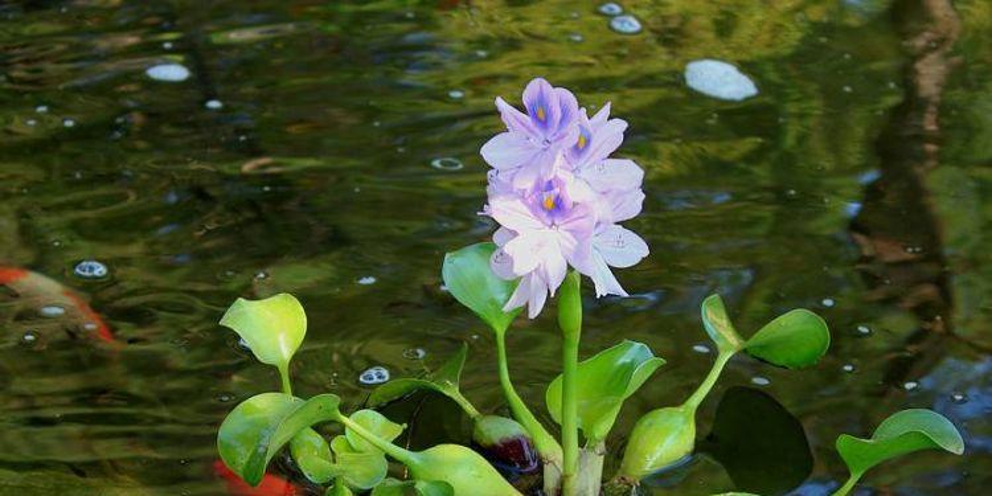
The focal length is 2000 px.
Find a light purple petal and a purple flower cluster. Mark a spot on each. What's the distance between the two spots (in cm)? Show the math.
Light purple petal: at (508, 151), depth ≈ 107.8 cm
Purple flower cluster: at (561, 197), depth ≈ 106.6 cm
Offset in the image plane ≈ 3.8 cm
Depth offset = 107.8 - 106.6 = 1.2 cm
Distance = √(offset in the image plane² + depth offset²) = √(3.8² + 1.2²) = 4.0 cm
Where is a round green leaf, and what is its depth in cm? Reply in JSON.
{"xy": [900, 439], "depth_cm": 115.6}
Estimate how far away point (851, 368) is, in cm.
141.9
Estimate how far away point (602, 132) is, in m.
1.077
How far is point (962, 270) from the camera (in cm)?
156.5
